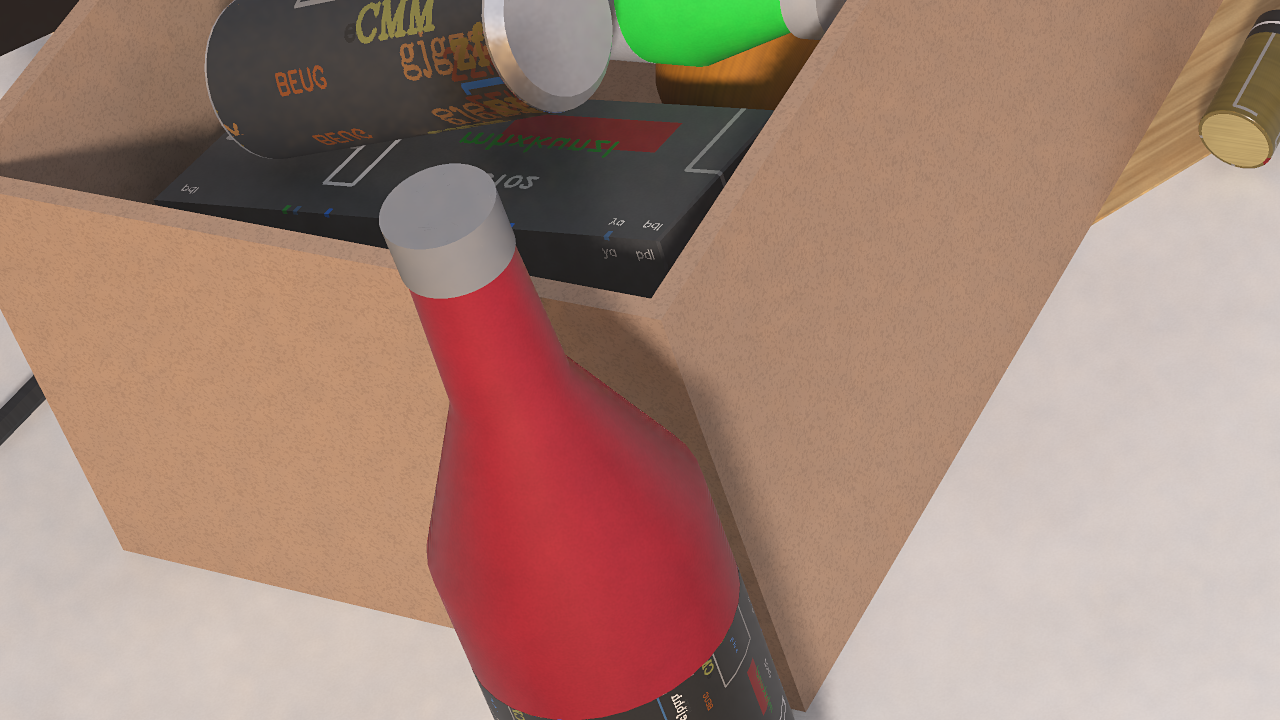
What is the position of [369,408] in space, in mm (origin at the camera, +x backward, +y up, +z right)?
(-1346, -15, -81)

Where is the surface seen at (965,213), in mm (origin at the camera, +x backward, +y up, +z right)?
(-1390, 45, 101)

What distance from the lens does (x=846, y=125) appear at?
131.3cm

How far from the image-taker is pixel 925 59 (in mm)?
1349

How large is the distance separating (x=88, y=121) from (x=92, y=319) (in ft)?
0.23

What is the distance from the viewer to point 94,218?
1341 millimetres

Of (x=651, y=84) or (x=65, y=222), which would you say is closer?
(x=65, y=222)

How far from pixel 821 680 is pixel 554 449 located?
0.25 m

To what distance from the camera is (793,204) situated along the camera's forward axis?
1.29 meters

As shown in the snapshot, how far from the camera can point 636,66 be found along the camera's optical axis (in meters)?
1.58

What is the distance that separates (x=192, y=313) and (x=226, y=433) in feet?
0.19

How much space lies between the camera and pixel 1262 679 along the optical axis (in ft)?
4.32

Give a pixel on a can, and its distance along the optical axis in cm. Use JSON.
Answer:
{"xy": [396, 67], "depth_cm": 133.3}

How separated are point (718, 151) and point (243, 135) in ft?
0.51

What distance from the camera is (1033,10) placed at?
1.41 m

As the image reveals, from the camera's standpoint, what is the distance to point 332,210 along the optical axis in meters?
1.38

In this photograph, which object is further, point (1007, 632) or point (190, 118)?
point (190, 118)

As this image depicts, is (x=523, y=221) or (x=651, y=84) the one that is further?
(x=651, y=84)
